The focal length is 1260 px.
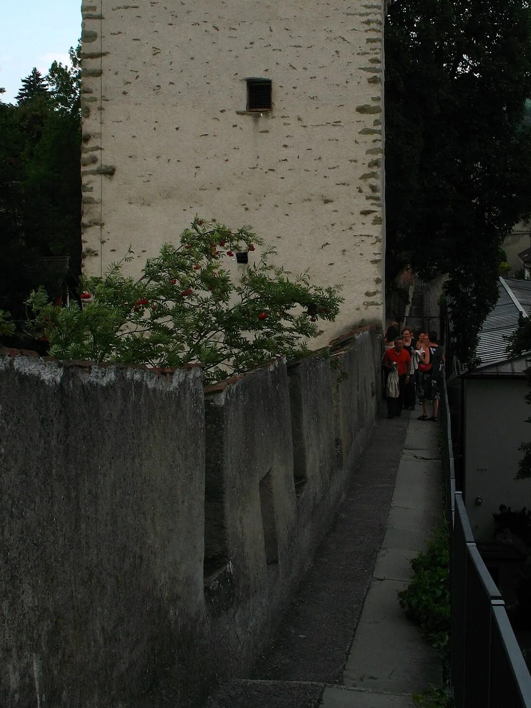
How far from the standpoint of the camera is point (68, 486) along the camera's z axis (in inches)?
125

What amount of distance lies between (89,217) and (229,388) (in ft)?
51.9

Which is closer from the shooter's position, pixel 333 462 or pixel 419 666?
pixel 419 666

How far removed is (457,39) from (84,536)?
25.3 metres

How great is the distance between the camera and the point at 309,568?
8.44 metres

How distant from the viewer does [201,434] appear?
16.0ft

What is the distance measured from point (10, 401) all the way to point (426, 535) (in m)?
7.41

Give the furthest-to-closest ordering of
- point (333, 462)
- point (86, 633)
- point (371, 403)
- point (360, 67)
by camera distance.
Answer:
point (360, 67) > point (371, 403) > point (333, 462) > point (86, 633)

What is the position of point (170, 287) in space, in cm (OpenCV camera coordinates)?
(-71, -50, 950)

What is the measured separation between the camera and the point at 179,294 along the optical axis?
9458mm

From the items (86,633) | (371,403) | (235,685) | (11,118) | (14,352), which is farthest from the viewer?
(11,118)

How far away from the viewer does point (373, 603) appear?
7.70m

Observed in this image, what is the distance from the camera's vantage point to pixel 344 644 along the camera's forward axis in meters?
6.80

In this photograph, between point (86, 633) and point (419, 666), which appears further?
point (419, 666)

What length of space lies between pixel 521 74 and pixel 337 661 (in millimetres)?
22627

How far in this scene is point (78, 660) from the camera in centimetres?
330

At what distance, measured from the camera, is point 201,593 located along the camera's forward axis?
16.0 ft

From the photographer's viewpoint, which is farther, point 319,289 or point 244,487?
point 319,289

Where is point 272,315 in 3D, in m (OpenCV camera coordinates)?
(0.05, -0.31, 10.13)

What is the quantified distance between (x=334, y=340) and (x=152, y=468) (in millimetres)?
14468

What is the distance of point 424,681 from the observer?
20.4 feet

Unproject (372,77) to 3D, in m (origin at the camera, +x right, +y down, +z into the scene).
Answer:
(1.72, -4.45, 20.06)

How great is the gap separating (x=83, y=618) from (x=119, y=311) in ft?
17.2
